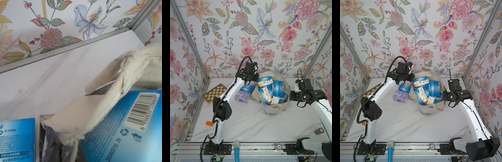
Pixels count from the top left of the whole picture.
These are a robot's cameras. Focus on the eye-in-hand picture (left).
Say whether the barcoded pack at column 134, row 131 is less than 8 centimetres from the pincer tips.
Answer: Yes
